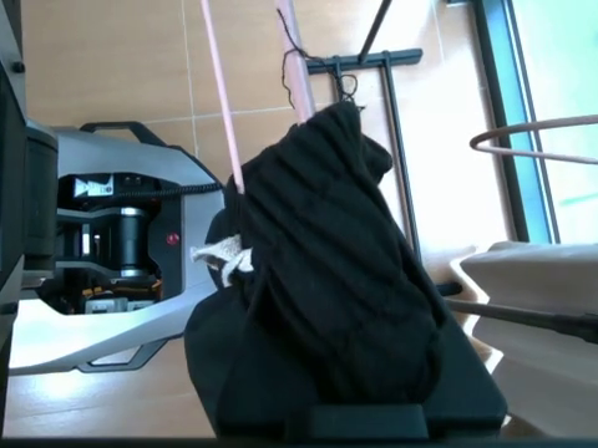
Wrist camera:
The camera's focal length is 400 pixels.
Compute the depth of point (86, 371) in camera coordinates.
1001 mm.
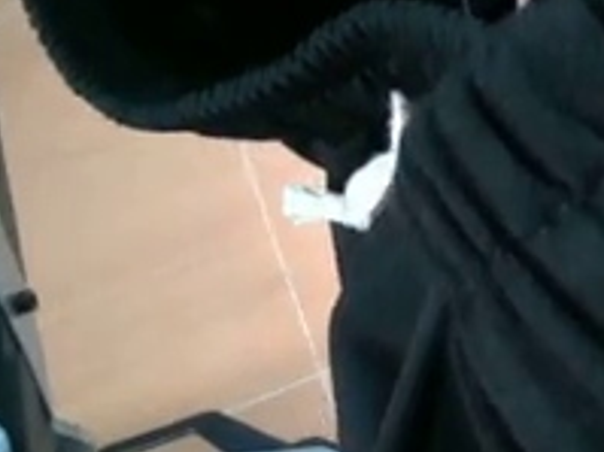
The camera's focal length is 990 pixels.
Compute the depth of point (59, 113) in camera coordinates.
1714 mm.
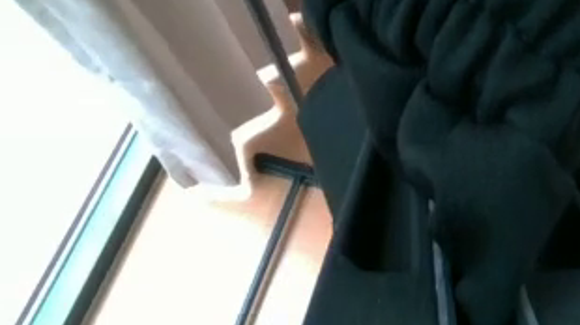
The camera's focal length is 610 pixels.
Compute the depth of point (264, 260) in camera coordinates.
1442 mm.
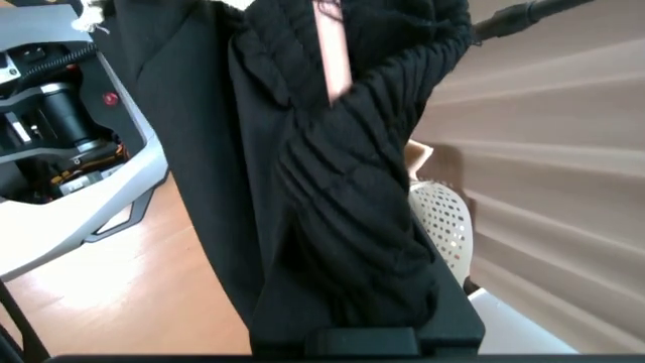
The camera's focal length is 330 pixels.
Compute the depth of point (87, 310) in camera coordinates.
1127 mm.
